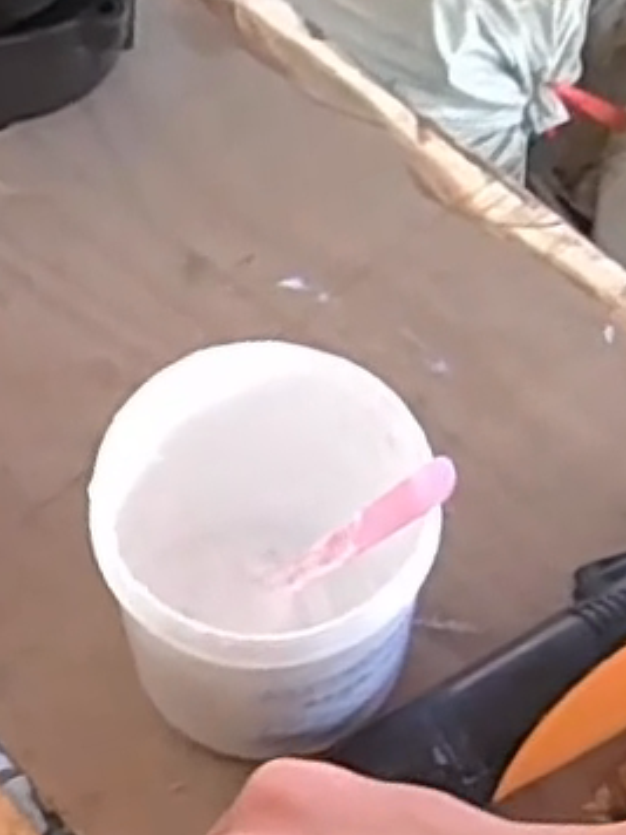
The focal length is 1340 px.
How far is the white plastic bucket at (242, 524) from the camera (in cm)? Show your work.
Endpoints: (263, 340), (263, 763)
Real size ≈ 12.8 cm
Apparent size = 763 - 340 = 423 px
Depth = focal length * real size / apparent size = 1340 * 12.8 / 423 = 40.5 cm
